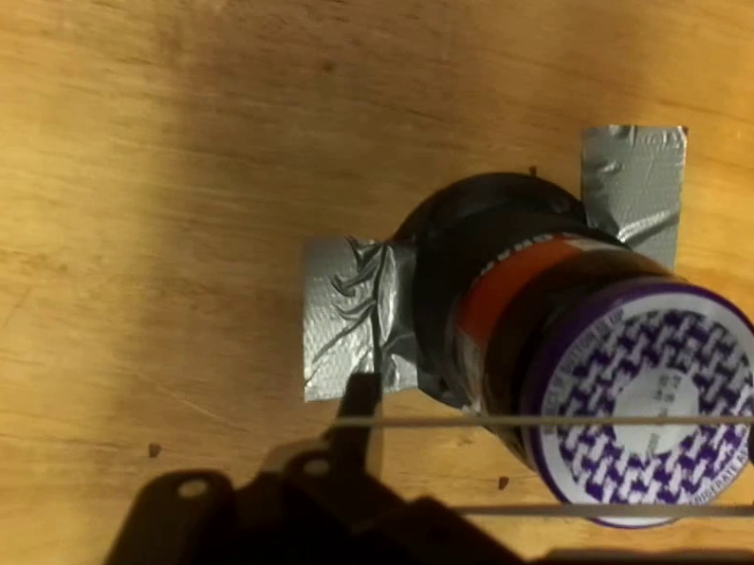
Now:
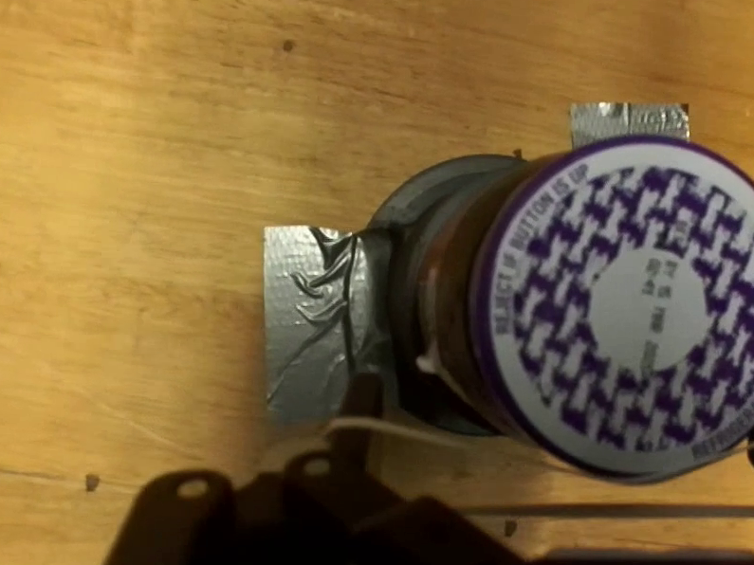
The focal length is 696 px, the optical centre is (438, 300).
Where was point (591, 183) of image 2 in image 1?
[623, 322]
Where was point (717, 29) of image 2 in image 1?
[721, 56]
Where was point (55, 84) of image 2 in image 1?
[110, 100]
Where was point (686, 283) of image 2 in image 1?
[685, 391]
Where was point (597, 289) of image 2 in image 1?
[620, 398]
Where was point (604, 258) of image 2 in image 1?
[627, 375]
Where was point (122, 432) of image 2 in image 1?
[180, 410]
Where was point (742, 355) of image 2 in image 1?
[720, 442]
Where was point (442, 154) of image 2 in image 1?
[465, 170]
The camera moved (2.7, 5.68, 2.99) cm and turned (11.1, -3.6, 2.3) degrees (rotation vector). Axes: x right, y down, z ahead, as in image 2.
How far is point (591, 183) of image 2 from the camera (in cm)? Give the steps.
Same point in image 1: (623, 322)
Lens distortion: small
With the camera's turn undone = (623, 322) rotated by (-11.1, 3.6, -2.3) degrees = (680, 453)
Parallax in y = 453 - 183 = 270 px
Pixels from centre = 453 - 300 = 153 px
Depth = (focal length * move down - pixels from centre * move ahead) / parallax = (696 * 5.68 - 153 * 2.99) / 270 = (3953.28 - 457.47) / 270 = 3495.81 / 270 = 12.9 cm
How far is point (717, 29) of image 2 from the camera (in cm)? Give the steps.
Same point in image 1: (721, 56)
Lens distortion: small
With the camera's turn undone = (721, 56) rotated by (-11.1, 3.6, -2.3) degrees = (751, 183)
Parallax in y = 183 - 29 = 154 px
Pixels from centre = 183 - 300 = -117 px
Depth = (focal length * move down - pixels from centre * move ahead) / parallax = (696 * 5.68 - (-117) * 2.99) / 154 = (3953.28 - (-349.83)) / 154 = 4303.11 / 154 = 27.9 cm
